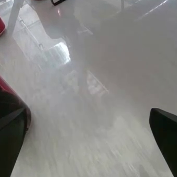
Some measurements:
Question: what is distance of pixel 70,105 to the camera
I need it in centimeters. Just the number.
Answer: 21.5

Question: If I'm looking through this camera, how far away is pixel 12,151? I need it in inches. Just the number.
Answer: 3.2

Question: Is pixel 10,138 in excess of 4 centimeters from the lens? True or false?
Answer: True.

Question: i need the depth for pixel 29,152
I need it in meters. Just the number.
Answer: 0.189

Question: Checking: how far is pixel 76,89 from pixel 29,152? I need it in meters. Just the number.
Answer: 0.096

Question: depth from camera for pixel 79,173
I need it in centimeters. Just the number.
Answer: 16.7

